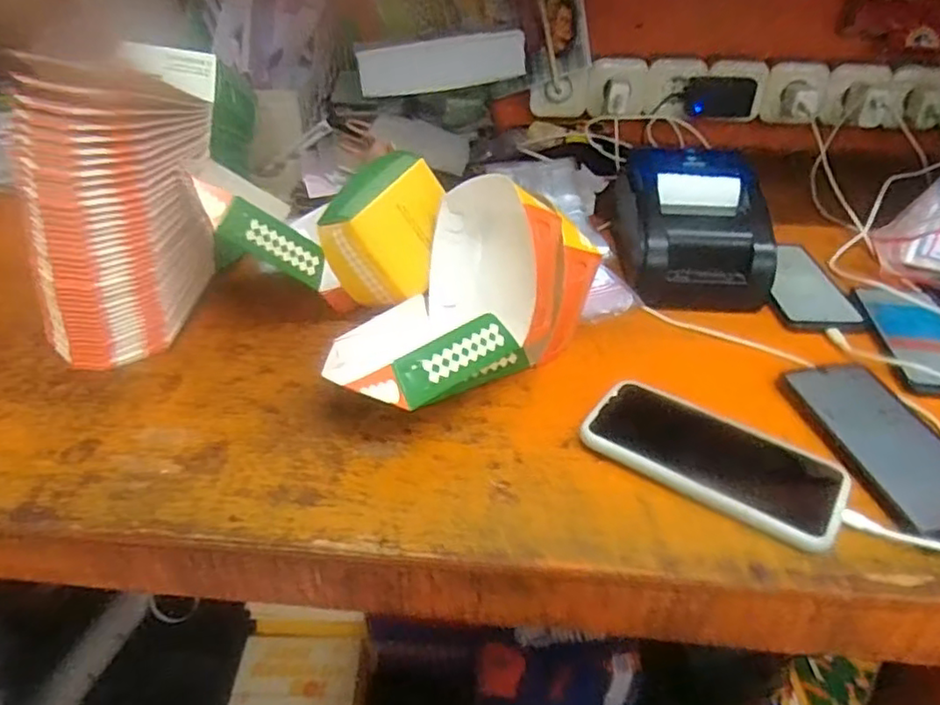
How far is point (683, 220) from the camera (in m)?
0.60
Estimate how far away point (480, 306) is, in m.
0.45
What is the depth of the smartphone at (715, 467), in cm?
45.0
